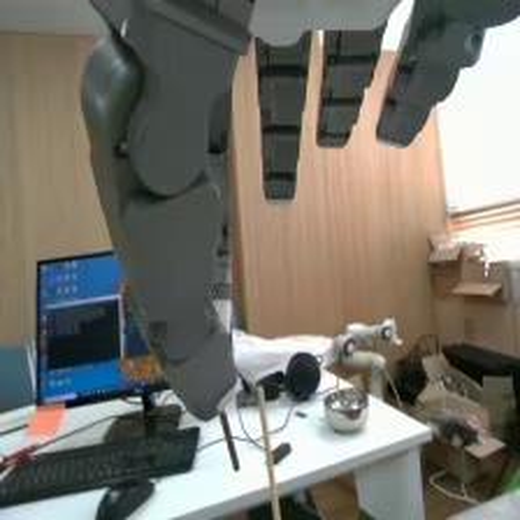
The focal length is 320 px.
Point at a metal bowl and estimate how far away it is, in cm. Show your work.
Location: (344, 409)
Edge pixels: (326, 409), (367, 409)
Apparent size = 367 − 326 = 41 px
Real size ≈ 9.9 cm
Distance = focal length × real size / apparent size = 320 × 9.9 / 41 = 77.3 cm
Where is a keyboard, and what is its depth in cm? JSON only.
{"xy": [45, 474], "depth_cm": 71.6}
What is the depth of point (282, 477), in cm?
62.7
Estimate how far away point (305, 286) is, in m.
2.707
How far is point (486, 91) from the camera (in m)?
2.805
